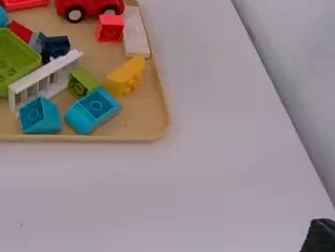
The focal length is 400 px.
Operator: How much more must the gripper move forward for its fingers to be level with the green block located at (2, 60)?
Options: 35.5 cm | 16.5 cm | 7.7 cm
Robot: 35.5 cm
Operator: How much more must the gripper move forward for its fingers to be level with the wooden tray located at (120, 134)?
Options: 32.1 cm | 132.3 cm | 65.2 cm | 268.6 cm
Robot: 32.1 cm
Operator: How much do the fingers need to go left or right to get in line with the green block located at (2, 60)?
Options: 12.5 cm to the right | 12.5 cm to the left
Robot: 12.5 cm to the left
